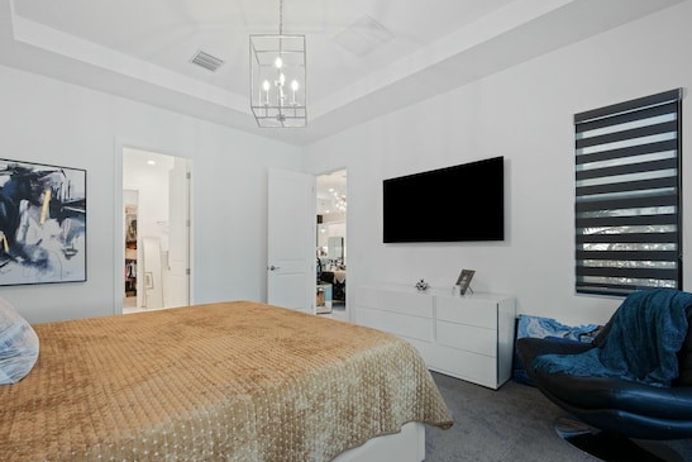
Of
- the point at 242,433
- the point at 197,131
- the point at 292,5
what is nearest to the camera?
the point at 242,433

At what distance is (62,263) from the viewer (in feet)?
9.97

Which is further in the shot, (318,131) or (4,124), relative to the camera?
(318,131)

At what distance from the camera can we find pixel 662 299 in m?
2.07

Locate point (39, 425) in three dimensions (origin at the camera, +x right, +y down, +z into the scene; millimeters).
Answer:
(-812, 516, 841)

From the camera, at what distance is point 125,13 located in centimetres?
256

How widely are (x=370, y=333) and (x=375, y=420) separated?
463mm

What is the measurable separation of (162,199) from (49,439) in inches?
260

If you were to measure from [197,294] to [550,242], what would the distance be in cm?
367

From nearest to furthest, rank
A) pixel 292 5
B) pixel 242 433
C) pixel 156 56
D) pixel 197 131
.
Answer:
pixel 242 433 < pixel 292 5 < pixel 156 56 < pixel 197 131

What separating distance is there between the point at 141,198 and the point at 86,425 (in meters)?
6.64

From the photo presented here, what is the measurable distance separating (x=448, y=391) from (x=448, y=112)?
2.68 metres

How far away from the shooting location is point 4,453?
719mm

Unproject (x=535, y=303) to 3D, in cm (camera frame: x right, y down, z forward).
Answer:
(160, 62, 301)

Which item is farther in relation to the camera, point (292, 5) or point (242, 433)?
point (292, 5)

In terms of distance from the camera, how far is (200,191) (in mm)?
4099

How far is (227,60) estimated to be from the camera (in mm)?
3238

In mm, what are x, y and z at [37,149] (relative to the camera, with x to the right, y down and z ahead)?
(-2810, -733, 2975)

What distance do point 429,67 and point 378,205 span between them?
164cm

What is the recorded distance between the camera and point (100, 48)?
9.67 feet

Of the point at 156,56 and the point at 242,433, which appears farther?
the point at 156,56

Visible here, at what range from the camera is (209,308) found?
2495mm

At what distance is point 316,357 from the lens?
1428 mm
